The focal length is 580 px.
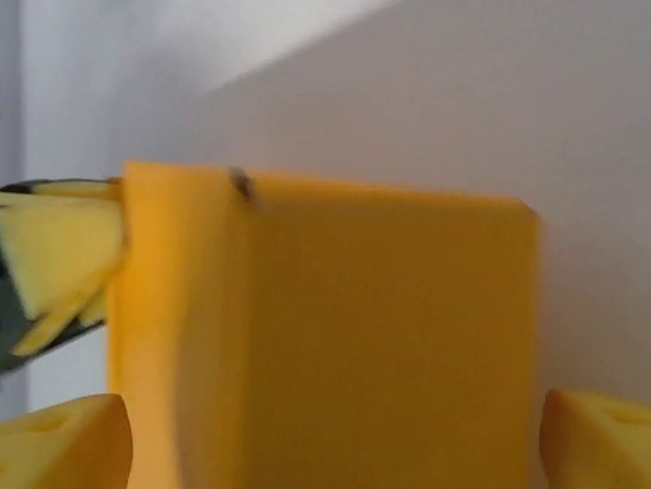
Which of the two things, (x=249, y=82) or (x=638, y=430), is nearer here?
(x=638, y=430)

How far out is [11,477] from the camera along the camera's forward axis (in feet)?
0.228

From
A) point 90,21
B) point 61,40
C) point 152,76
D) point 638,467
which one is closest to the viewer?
point 638,467

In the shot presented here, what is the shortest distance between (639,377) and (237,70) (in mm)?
152

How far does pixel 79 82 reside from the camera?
0.371 meters

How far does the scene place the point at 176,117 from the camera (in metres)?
0.239

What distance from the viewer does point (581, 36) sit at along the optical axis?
9.5cm

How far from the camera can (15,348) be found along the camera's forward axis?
0.582ft

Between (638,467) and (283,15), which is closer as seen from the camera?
(638,467)

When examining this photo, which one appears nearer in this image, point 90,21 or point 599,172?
point 599,172

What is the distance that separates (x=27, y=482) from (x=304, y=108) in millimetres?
119

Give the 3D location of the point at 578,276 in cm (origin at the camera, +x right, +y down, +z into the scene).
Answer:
(4.3, 0.5, 9.9)

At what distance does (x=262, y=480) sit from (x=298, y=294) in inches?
0.92

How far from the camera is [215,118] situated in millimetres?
210

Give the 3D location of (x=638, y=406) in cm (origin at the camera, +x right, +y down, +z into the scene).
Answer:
(4.5, 2.3, 8.4)

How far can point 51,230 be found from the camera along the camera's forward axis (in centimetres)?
15.9

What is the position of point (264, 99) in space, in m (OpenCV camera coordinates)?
(-0.019, -0.046, 0.180)

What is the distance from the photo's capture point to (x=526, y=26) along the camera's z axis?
0.340 ft

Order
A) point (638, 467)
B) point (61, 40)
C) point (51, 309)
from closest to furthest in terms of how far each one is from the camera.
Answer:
point (638, 467) → point (51, 309) → point (61, 40)

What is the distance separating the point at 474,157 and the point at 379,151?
0.029 metres

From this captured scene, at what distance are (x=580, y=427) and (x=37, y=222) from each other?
0.141 metres

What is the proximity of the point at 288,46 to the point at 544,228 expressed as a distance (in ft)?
0.324

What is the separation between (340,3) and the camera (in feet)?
0.486
